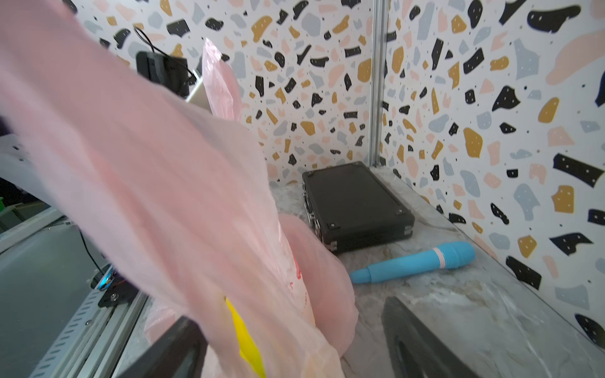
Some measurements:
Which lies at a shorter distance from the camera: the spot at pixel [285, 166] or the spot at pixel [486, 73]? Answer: The spot at pixel [486, 73]
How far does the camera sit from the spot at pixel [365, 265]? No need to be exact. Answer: 44 cm
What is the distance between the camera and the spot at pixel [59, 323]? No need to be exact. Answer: 42 cm
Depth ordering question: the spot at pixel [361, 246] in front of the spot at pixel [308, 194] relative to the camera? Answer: Yes
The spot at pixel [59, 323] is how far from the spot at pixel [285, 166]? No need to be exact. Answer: 67 cm
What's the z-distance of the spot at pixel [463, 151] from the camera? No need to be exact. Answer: 46 cm
